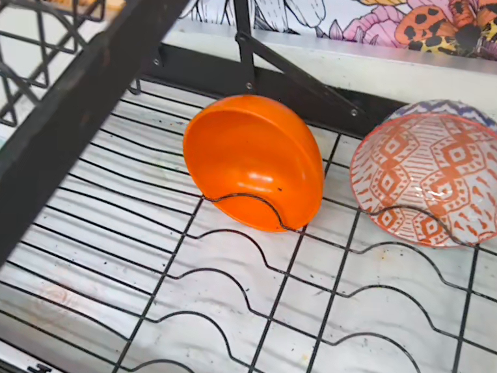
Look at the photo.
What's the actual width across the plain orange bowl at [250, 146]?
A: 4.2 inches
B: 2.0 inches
A: 4.2 inches
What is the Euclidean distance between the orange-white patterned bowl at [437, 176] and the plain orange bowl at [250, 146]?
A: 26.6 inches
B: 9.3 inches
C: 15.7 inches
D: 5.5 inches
D: 5.5 inches
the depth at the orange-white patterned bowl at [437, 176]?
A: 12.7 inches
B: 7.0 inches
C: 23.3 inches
A: 12.7 inches
